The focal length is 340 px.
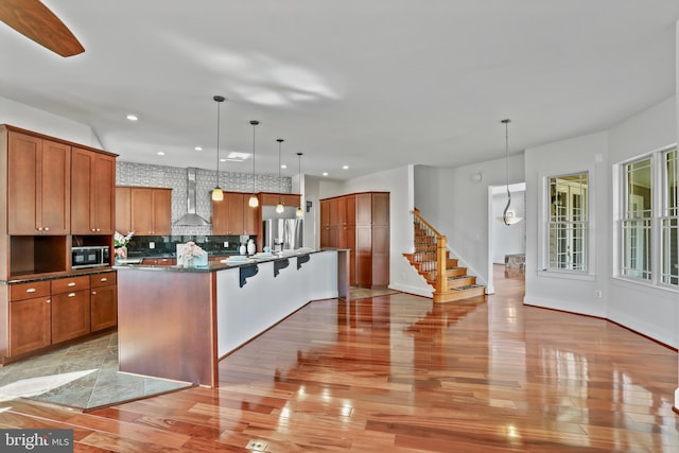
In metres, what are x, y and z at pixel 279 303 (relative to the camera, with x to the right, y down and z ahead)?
(-0.87, 1.13, 4.92)

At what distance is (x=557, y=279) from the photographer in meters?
5.79

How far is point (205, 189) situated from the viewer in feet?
25.9

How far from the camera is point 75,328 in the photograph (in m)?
3.97

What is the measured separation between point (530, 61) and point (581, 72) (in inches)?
25.6

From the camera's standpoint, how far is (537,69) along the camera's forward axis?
3.10m

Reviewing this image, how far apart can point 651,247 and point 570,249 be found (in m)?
1.45

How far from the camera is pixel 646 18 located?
240 cm

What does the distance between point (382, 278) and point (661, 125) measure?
17.9ft

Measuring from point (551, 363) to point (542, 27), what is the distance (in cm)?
303

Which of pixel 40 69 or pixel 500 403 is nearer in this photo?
pixel 500 403

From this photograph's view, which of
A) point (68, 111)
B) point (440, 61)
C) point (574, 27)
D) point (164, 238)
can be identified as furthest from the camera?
point (164, 238)

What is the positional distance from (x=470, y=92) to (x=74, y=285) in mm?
5008

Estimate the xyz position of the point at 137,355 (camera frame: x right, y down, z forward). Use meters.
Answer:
(-1.86, 1.19, 3.11)

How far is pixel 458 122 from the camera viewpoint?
4.62 meters

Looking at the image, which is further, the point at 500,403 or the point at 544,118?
the point at 544,118

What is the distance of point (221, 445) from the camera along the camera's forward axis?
210 centimetres

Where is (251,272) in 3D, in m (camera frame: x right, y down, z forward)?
(-1.02, 0.53, 3.95)

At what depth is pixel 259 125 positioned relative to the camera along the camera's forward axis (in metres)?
4.67

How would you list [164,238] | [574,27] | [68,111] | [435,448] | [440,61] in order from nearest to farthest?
[435,448] < [574,27] < [440,61] < [68,111] < [164,238]

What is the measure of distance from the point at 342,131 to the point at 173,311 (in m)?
3.29

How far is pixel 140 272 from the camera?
3125 mm
